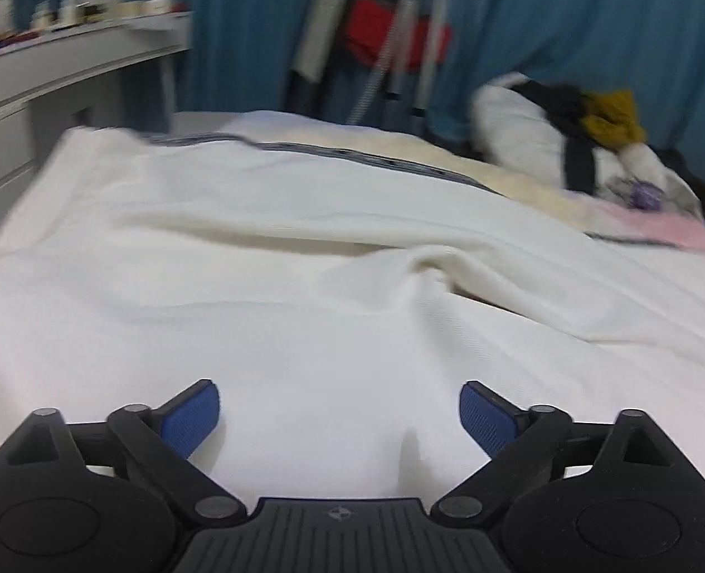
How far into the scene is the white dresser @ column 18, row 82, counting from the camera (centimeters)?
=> 70.7
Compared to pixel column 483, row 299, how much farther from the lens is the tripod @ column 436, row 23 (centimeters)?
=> 79.2
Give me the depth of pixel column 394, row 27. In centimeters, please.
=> 118.3
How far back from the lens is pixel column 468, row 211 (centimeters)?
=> 37.9
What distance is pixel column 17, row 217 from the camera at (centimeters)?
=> 26.8
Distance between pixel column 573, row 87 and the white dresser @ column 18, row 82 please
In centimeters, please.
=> 169.6
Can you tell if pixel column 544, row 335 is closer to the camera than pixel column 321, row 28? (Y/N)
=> Y
